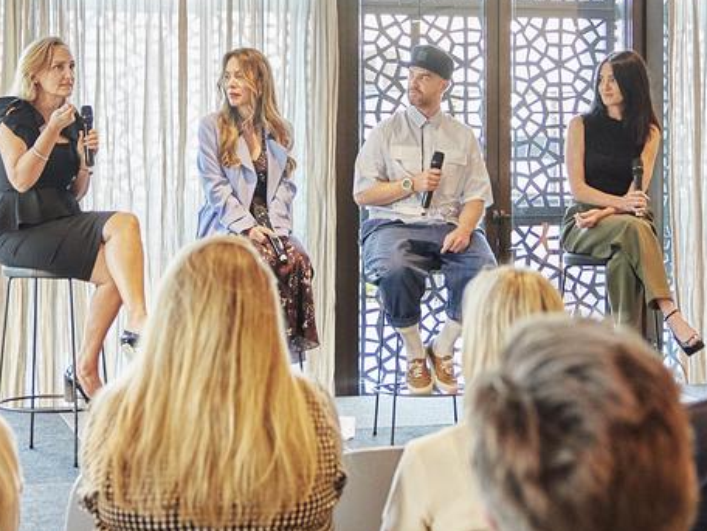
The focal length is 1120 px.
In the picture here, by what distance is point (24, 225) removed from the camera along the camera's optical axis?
3652 millimetres

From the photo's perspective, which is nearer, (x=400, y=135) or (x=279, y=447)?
(x=279, y=447)

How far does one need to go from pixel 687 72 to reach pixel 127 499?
4229 mm

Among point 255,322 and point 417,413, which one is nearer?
point 255,322

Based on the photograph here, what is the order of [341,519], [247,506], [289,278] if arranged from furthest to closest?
[289,278]
[341,519]
[247,506]

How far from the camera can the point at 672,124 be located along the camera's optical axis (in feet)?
17.4

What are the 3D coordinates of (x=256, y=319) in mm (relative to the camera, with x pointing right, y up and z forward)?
(-153, -85, 1761)

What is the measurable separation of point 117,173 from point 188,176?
1.00 ft

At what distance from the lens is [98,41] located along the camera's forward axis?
464 centimetres

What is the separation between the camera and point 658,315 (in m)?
5.16

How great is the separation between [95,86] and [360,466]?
2858 mm

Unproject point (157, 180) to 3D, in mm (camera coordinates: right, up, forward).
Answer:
(-839, 362, 4742)

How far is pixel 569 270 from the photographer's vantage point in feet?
17.6

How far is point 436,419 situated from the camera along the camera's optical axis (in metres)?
4.49

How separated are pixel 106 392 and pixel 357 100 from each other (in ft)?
11.3

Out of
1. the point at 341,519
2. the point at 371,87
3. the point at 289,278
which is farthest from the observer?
the point at 371,87

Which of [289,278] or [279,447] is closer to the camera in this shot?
[279,447]

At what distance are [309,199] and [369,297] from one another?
54cm

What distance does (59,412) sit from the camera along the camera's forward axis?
4325 millimetres

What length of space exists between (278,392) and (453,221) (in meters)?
2.68

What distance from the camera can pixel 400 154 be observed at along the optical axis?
173 inches

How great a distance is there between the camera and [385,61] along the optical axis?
5066mm

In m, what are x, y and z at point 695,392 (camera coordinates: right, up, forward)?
(1.49, -0.55, 4.96)
